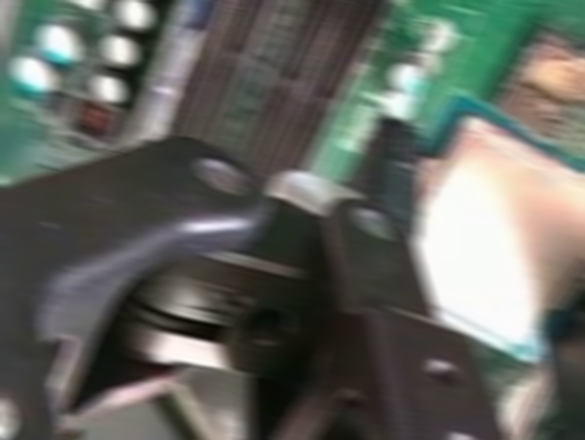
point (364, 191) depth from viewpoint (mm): 134
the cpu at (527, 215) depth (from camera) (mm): 148
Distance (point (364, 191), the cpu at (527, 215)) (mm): 32
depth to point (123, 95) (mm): 194
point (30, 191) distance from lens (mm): 95
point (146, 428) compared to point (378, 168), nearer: point (378, 168)
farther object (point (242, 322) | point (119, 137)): point (119, 137)
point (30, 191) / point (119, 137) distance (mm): 109
